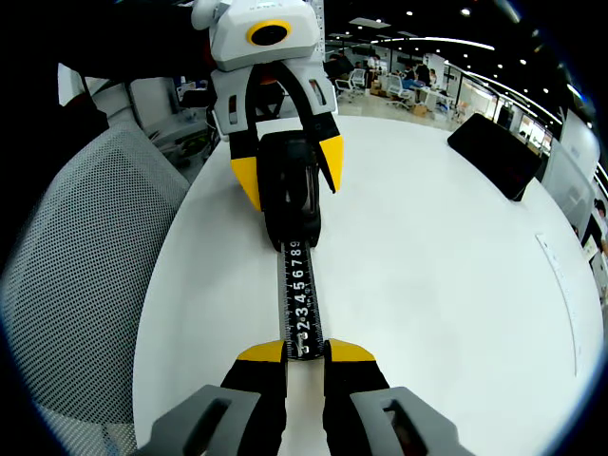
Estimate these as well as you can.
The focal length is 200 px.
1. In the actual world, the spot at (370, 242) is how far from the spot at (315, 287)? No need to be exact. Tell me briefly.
Straight line: 7 cm.
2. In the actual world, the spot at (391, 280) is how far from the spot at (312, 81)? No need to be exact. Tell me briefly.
Straight line: 18 cm.
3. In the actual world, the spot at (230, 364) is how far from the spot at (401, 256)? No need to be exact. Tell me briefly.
Straight line: 17 cm.
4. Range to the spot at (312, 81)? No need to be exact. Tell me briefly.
About 13 cm from the camera.
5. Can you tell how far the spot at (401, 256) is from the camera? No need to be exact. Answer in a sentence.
The camera is 17 cm from the spot at (401, 256).
